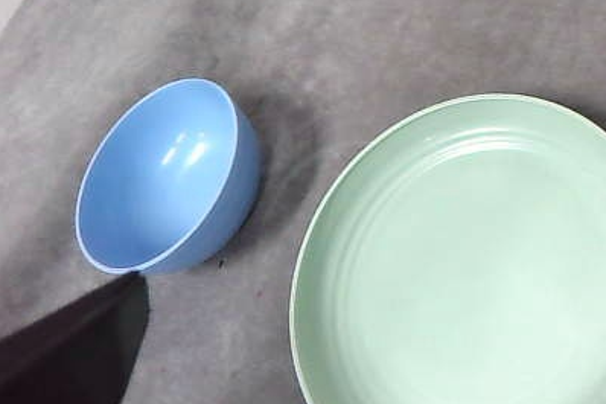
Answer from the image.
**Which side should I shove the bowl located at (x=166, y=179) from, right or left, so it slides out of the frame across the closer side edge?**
Right.

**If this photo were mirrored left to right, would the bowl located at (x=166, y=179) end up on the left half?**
No.

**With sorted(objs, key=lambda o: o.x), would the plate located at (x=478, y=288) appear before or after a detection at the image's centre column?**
After.

